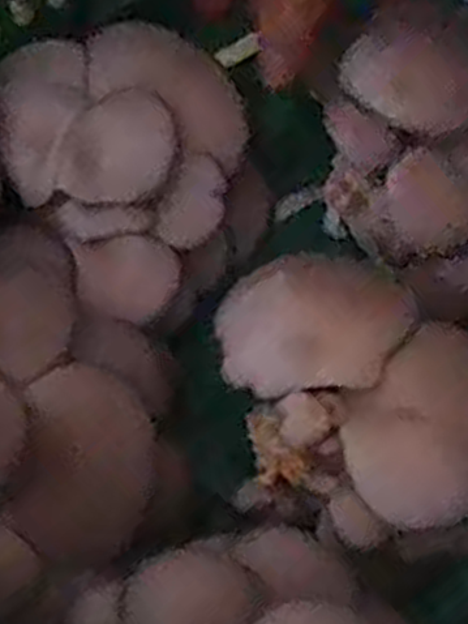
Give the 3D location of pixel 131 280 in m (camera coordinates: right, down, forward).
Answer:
(-0.039, -0.012, 0.384)

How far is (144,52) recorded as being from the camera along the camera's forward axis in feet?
1.350

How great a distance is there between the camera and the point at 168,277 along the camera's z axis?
0.389 m

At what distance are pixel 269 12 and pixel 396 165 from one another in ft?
0.260

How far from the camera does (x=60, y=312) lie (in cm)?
34.9

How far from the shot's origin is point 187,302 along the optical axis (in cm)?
41.2

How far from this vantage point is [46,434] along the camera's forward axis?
325 mm

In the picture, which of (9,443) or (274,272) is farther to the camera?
(274,272)

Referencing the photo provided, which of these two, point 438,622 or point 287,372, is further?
point 438,622

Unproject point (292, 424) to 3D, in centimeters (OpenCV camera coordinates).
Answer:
(2.0, 3.8, 32.6)

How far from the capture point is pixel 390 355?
337 millimetres

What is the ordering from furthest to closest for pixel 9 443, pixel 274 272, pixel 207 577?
pixel 274 272 → pixel 9 443 → pixel 207 577

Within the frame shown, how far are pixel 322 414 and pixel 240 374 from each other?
0.101 ft

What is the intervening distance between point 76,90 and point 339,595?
0.734 feet

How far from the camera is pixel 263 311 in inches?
13.64

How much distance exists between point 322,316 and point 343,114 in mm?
72

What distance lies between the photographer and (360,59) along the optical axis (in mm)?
351

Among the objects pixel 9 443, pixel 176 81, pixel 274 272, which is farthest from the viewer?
pixel 176 81

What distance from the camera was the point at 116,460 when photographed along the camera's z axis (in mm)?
327

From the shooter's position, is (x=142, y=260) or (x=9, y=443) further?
(x=142, y=260)

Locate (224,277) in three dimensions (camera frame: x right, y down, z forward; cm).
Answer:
(-0.3, -1.4, 41.8)

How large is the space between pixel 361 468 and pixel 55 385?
0.343 ft

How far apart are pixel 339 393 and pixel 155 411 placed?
0.063 metres
